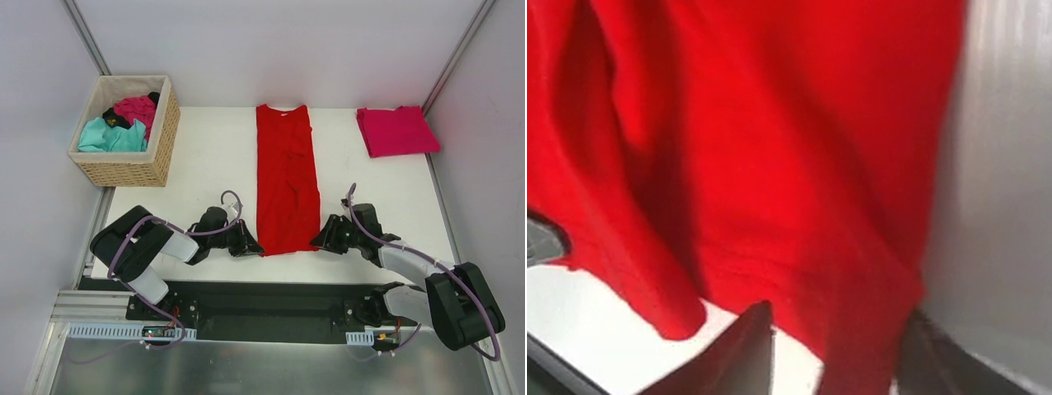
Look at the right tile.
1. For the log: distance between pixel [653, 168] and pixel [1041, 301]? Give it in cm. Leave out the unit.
11.0
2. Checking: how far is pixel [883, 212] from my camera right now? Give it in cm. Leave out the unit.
12.8
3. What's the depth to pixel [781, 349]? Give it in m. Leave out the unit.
0.187
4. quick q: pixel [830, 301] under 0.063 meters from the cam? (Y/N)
N
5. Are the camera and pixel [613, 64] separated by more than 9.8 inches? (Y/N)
N
